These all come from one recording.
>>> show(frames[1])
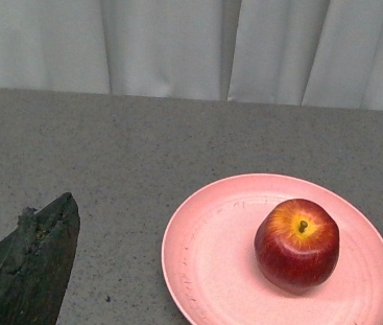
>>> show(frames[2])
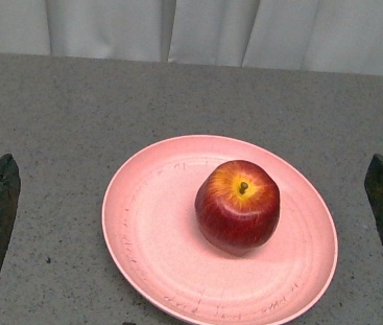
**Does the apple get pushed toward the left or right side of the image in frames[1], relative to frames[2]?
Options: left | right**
right

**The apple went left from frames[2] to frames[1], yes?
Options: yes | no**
no

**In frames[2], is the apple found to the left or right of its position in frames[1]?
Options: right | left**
left

